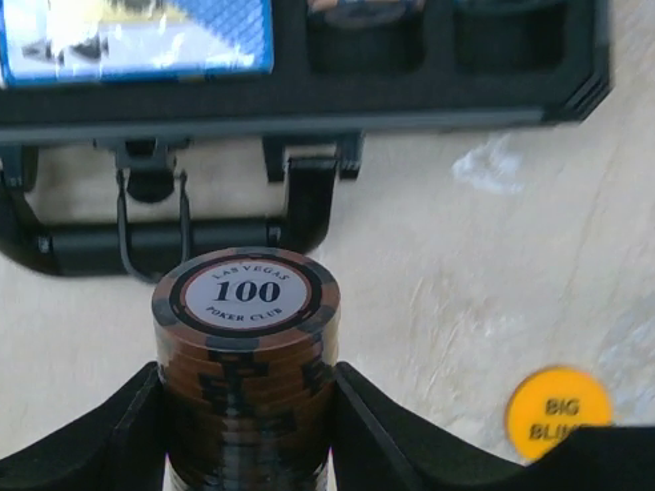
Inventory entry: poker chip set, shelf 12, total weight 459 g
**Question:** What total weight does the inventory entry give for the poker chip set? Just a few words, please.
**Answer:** 459 g

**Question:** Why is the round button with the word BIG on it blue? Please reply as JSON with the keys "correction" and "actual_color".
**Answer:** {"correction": "The button with BIG on it is not blue.", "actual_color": "yellow-orange"}

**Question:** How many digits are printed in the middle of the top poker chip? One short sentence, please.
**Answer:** There are three digits printed on it.

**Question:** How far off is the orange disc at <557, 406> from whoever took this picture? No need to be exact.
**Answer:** 11 in

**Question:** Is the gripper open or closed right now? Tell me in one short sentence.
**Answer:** The gripper is closed around a stack of poker chips.

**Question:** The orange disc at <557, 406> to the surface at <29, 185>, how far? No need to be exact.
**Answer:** 10 in

